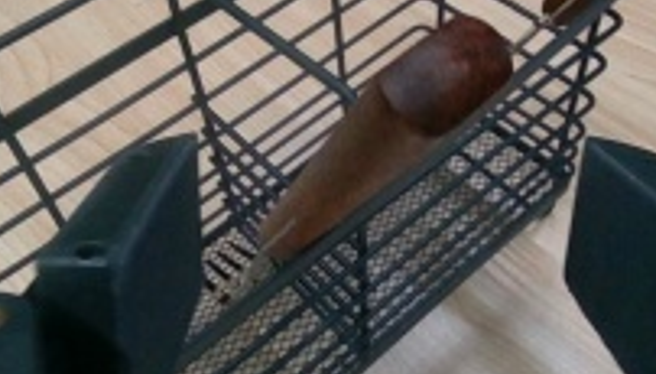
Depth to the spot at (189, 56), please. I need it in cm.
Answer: about 20.7 cm
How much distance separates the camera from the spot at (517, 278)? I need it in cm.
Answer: about 28.3 cm
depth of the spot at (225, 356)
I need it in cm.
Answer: about 27.0 cm
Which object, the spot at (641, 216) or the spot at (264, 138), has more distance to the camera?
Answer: the spot at (264, 138)
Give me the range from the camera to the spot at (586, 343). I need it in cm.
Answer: about 26.4 cm
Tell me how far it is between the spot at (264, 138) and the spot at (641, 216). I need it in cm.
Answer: about 24.1 cm
